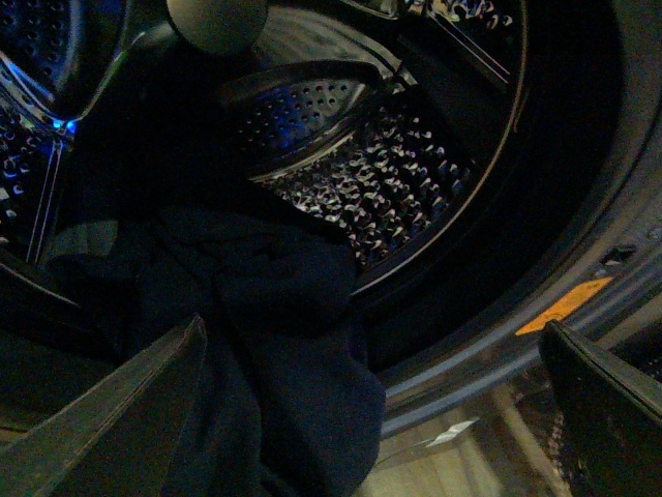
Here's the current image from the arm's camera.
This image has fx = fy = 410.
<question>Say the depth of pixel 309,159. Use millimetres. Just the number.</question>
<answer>682</answer>
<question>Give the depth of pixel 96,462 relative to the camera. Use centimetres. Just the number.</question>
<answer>6.3</answer>
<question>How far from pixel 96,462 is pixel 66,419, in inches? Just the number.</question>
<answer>0.4</answer>
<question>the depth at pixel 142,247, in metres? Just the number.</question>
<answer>0.388</answer>
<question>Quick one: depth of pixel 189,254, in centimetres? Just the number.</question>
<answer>37.5</answer>
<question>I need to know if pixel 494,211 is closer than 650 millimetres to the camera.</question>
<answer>Yes</answer>
